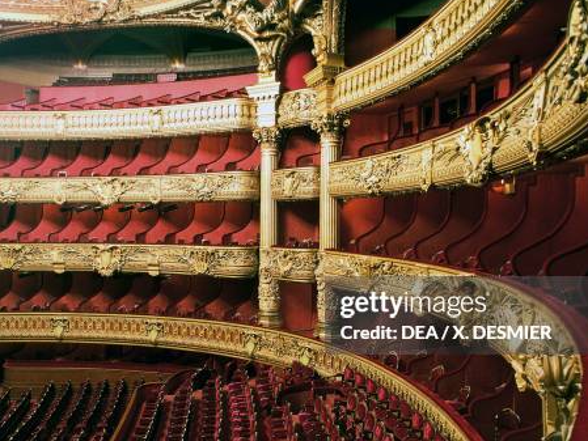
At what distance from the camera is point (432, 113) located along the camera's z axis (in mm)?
9550

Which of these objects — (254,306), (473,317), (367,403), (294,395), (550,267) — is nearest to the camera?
(550,267)

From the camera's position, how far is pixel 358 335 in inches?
379

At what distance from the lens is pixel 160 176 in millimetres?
12450

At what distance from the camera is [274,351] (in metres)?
10.9

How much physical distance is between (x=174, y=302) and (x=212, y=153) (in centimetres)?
381

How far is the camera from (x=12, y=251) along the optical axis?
42.3 feet

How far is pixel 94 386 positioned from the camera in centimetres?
1295

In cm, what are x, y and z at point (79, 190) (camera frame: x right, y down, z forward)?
(-510, -72, 1279)

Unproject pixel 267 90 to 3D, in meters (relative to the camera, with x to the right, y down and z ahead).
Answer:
(-0.55, -2.66, 11.36)

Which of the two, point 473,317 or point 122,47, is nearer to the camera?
point 473,317

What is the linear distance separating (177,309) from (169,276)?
47.7 inches

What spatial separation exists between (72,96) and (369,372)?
34.6 feet

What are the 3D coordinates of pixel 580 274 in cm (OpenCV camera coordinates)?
(229, 43, 461)

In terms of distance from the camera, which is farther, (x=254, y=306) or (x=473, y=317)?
(x=254, y=306)

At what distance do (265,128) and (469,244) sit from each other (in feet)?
18.2

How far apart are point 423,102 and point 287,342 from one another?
5.03m

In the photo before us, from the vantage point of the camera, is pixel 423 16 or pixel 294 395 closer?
pixel 294 395

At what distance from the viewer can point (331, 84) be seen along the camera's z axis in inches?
399

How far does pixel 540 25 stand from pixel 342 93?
439 centimetres

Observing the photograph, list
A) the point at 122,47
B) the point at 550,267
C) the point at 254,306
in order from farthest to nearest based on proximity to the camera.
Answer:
the point at 122,47 → the point at 254,306 → the point at 550,267

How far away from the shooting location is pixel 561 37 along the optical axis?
600 centimetres

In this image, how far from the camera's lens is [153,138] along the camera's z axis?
519 inches
